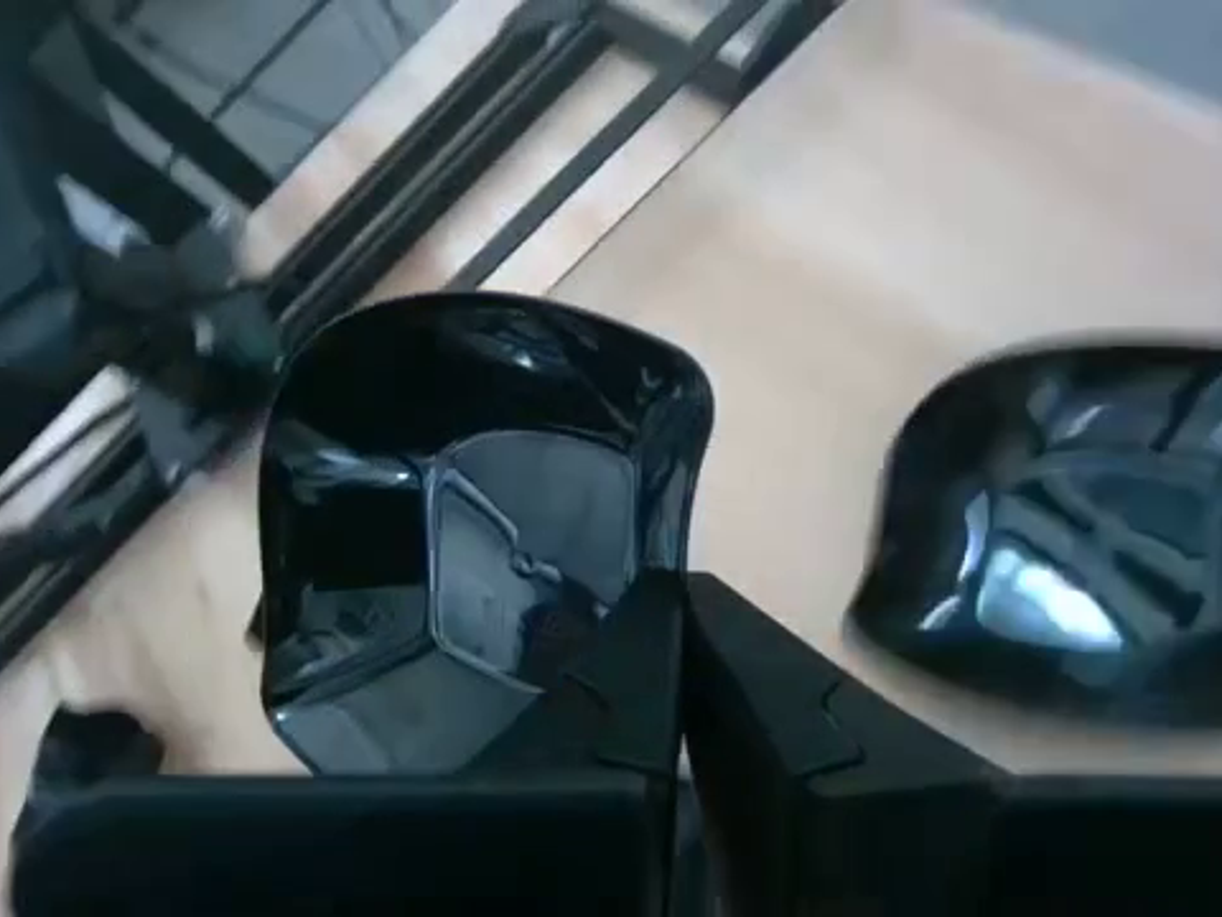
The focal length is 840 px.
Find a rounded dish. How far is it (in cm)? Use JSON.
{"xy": [1123, 533], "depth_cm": 17.4}
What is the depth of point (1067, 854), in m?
0.037
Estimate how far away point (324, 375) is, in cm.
12.6
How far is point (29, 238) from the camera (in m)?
0.459
